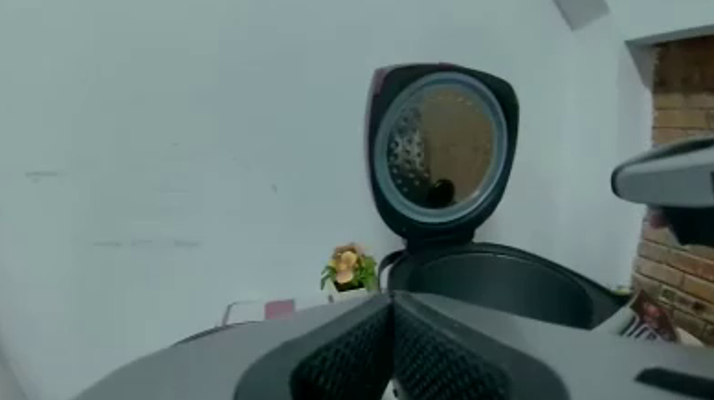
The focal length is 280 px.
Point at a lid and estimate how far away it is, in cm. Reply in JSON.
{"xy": [441, 122], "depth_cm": 40.4}
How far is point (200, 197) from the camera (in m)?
0.481
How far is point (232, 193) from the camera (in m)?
0.500
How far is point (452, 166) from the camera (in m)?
0.429
